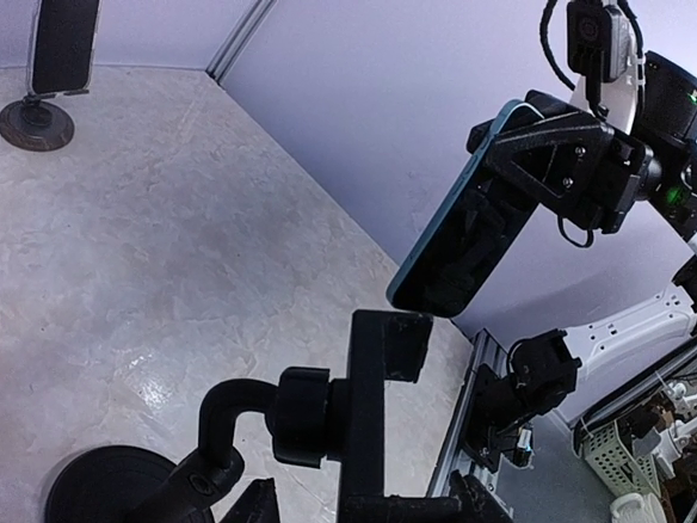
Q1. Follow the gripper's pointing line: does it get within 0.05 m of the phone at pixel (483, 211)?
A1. No.

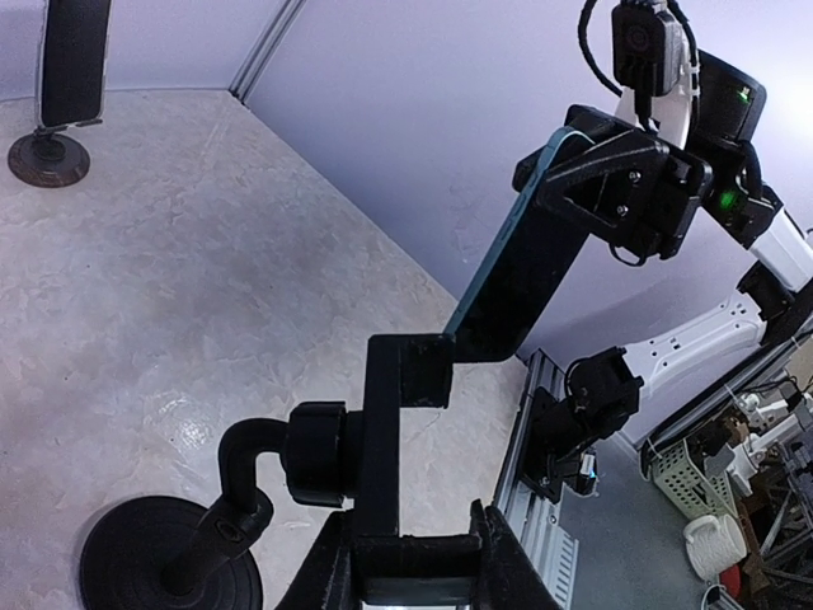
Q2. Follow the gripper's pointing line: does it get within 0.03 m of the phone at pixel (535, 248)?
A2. No.

